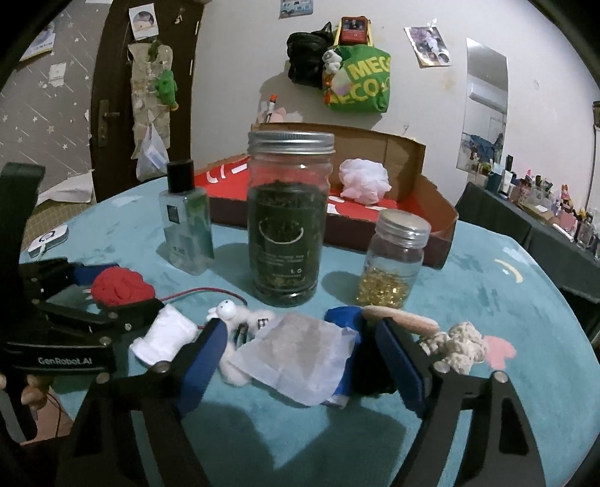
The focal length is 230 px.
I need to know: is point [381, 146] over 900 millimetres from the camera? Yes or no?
No.
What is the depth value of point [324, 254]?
The depth is 25.0 centimetres.
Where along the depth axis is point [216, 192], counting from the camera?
That's 34.3 centimetres.
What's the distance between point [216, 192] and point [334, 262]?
It comes to 23.0 centimetres.
